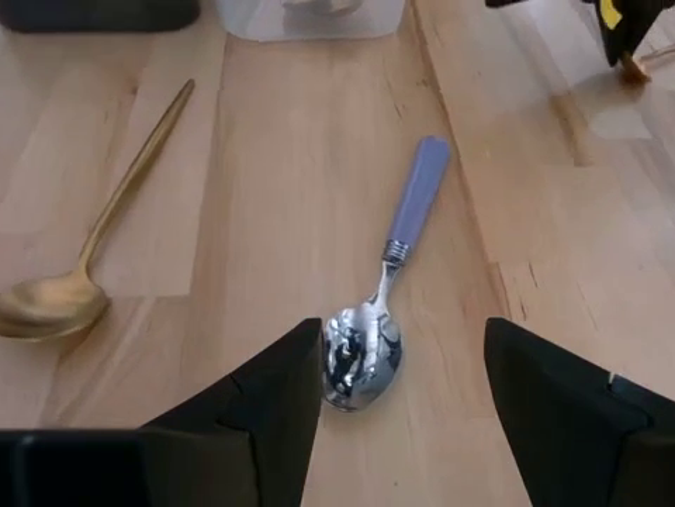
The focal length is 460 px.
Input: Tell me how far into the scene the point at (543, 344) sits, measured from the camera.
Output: 3.4 inches
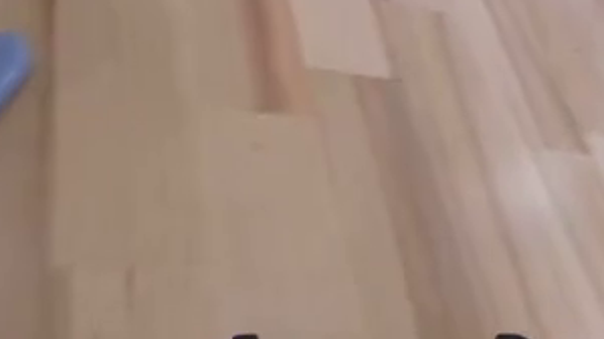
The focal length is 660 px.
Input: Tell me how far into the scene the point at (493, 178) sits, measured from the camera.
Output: 10.5 inches
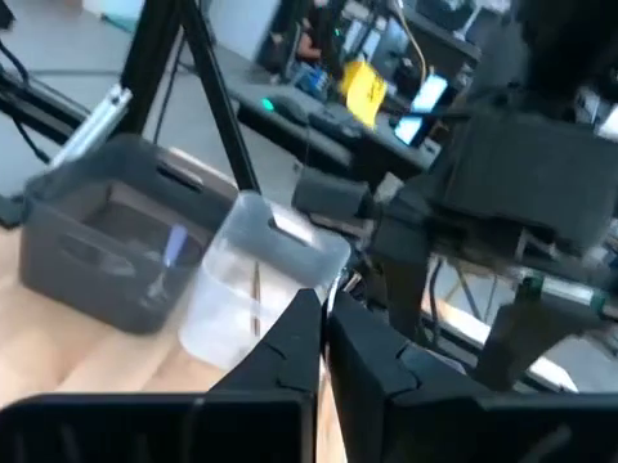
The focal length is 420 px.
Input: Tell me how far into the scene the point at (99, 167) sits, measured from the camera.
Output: 16.5 inches
